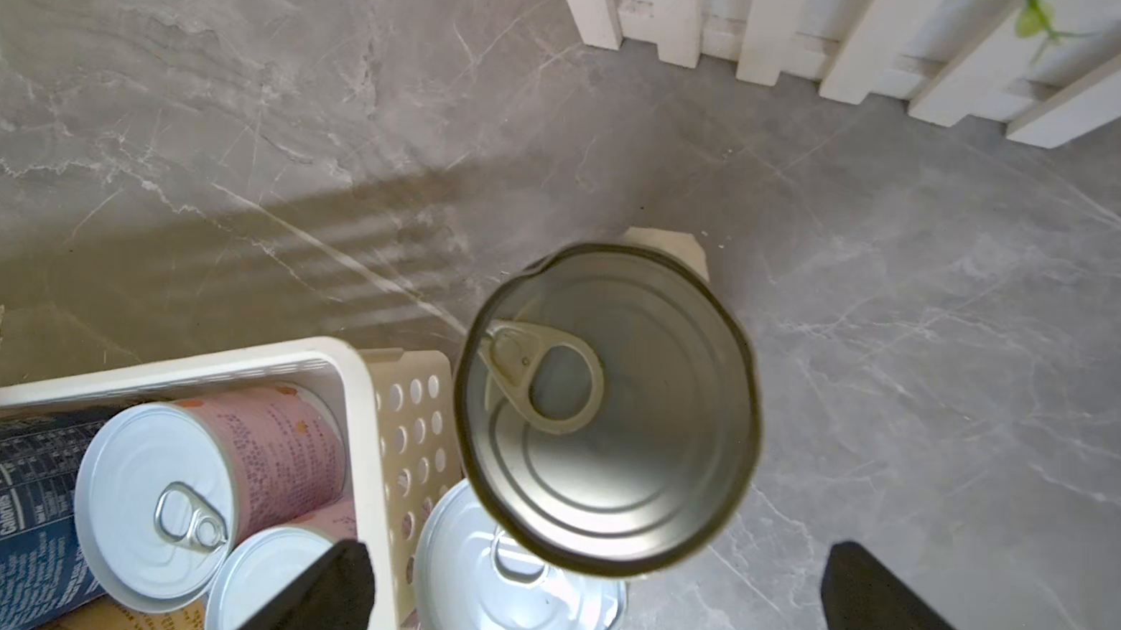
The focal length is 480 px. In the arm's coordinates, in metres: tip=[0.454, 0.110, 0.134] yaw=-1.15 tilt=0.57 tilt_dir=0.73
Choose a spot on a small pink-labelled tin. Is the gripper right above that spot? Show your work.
Small pink-labelled tin: at (207, 469)
Spot straight below the gripper: (607, 530)
Error right in the picture ≈ -0.164 m
Error up in the picture ≈ -0.007 m (measured in the arm's xy plane; from this camera angle, the point appears above the landing spot)
Picture right, in the arm's axes = (cos(yaw), sin(yaw)) = (cos(-1.15), sin(-1.15)) = (0.408, -0.913)
Picture up, in the arm's axes = (-sin(yaw), cos(yaw)) = (0.913, 0.408)
Move = error right * picture right + error up * picture up = -0.164 * (0.408, -0.913) + (-0.007) * (0.913, 0.408) = (-0.073, 0.147) m
New position = tip + move = (0.454, 0.110) + (-0.073, 0.147) = (0.381, 0.257) m
Length of the move = sqrt((-0.073)^2 + 0.147^2) = 0.164 m
Lined up (within 0.02 m)? 0.164 >= 0.02, so no
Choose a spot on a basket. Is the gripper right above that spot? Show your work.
Basket: at (389, 388)
Spot straight below the gripper: (607, 530)
Error right in the picture ≈ -0.083 m
Error up in the picture ≈ 0.024 m
Picture right, in the arm's axes = (cos(yaw), sin(yaw)) = (cos(-1.15), sin(-1.15)) = (0.408, -0.913)
Picture up, in the arm's axes = (-sin(yaw), cos(yaw)) = (0.913, 0.408)
Move = error right * picture right + error up * picture up = -0.083 * (0.408, -0.913) + 0.024 * (0.913, 0.408) = (-0.012, 0.086) m
New position = tip + move = (0.454, 0.110) + (-0.012, 0.086) = (0.442, 0.196) m
Length of the move = sqrt((-0.012)^2 + 0.086^2) = 0.087 m
Lined up (within 0.02 m)? 0.087 >= 0.02, so no
